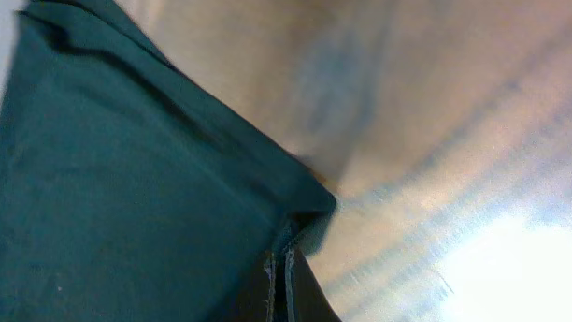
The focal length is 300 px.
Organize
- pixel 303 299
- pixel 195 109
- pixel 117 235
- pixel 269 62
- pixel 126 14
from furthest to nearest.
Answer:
pixel 117 235, pixel 126 14, pixel 195 109, pixel 269 62, pixel 303 299

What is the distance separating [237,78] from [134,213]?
14.8cm

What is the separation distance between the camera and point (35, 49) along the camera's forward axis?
289 mm

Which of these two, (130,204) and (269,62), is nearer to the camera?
(269,62)

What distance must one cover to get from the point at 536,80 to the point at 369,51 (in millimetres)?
73

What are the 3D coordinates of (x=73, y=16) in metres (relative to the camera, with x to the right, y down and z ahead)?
(-0.190, -0.129, 0.265)

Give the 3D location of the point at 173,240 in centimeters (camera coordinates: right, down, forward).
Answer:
(-8.8, 6.1, 23.4)

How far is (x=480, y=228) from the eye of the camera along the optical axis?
0.469 feet

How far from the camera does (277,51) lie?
18.3 centimetres

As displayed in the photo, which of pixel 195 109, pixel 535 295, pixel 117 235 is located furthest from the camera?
pixel 117 235

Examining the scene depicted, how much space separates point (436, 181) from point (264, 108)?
0.106 meters

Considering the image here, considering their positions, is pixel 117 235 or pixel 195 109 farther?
pixel 117 235

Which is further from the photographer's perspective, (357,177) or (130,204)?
(130,204)

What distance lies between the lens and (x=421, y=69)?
0.490 ft

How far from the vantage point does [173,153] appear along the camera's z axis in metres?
0.225

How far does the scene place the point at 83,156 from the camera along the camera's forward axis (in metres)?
0.277

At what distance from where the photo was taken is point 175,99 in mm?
222

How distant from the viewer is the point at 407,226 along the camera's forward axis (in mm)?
157

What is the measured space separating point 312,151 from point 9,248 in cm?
40.2

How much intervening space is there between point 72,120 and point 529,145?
34.2 cm

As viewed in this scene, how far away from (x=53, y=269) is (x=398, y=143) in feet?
1.206

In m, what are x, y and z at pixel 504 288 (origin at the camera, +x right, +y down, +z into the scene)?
(0.101, 0.059, 0.141)

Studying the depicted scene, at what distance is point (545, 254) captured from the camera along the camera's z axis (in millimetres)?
133
